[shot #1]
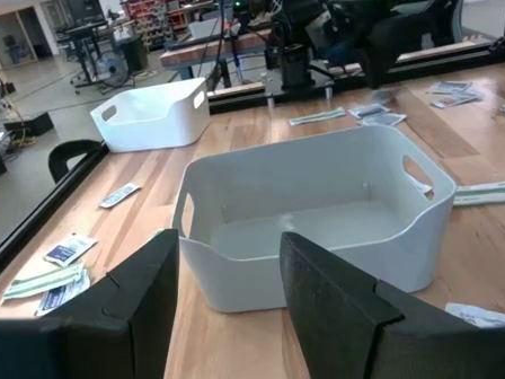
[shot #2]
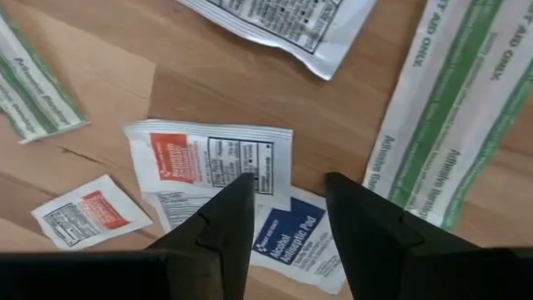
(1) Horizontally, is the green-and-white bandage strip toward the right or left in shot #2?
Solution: Right.
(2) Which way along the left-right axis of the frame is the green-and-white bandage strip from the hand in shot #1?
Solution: Left.
